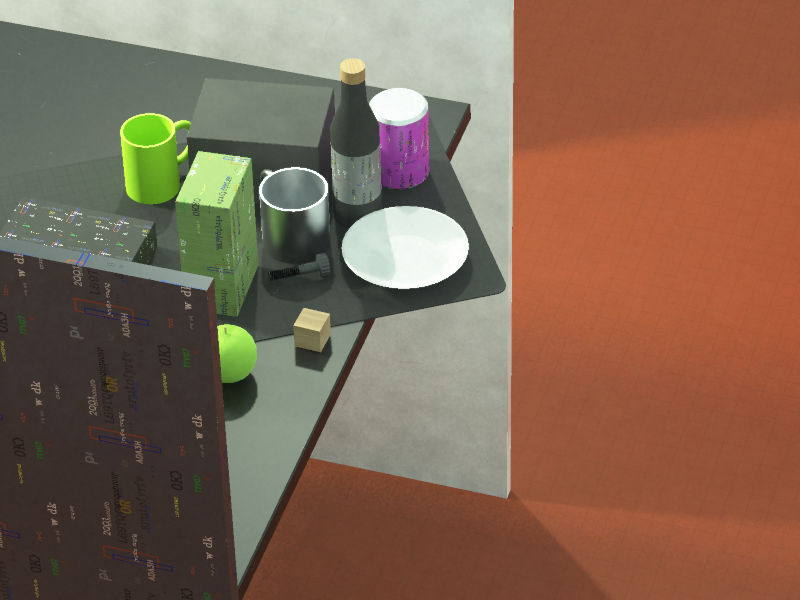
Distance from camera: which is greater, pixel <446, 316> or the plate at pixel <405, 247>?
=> Pixel <446, 316>.
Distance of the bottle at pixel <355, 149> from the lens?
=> About 3.75 meters.
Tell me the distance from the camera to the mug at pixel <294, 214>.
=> About 3.74 meters.
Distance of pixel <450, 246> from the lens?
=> About 3.79 meters.
